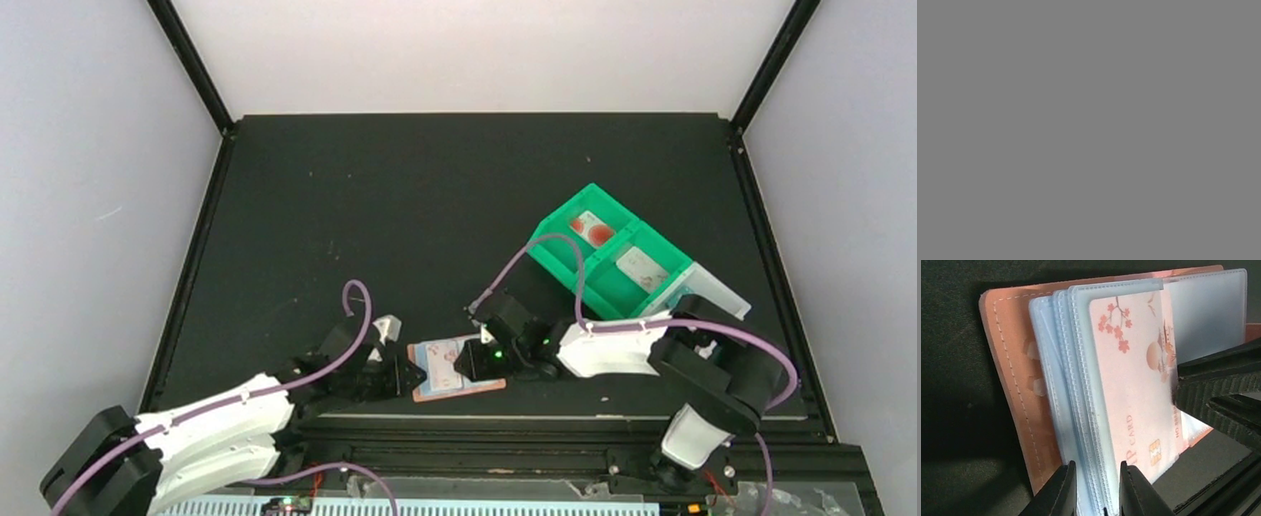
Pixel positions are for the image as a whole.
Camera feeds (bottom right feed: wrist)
1. For this image, determine the depth of pixel x=1076, y=325.
Around 9.0cm.
2. Work out how far the card at x=1132, y=397 is from the camera's viewpoint.
Approximately 11.4cm.
3. Can you tell if the holder at x=1008, y=377 is more than 6cm away from the camera? Reply YES or NO.
YES
4. Pixel x=933, y=293 or pixel x=1248, y=352: which one is farther away from the camera?
Pixel x=1248, y=352 sits farther back.
5. what is distance of pixel x=965, y=278 to the camera
It's 8.2cm away.
6. From the camera, how far is pixel x=1028, y=321?
The camera is 8.8cm from pixel x=1028, y=321.
7. What is the depth value of pixel x=924, y=329?
It's about 7.7cm away.
